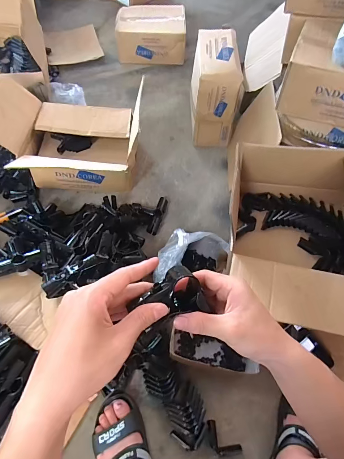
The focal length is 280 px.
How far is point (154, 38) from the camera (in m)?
1.329
